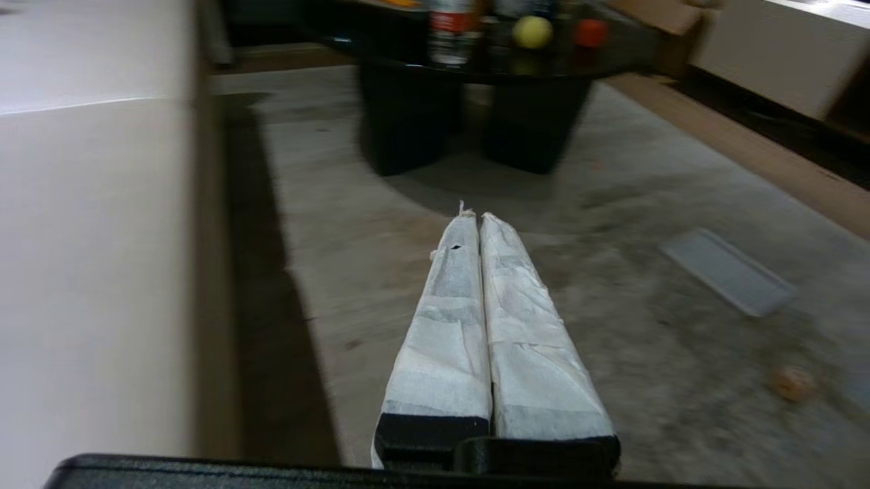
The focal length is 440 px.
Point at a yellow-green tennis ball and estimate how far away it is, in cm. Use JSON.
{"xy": [533, 29], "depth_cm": 93.1}
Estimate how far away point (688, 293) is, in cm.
104.6
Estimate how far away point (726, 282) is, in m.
1.08
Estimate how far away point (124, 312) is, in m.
0.38
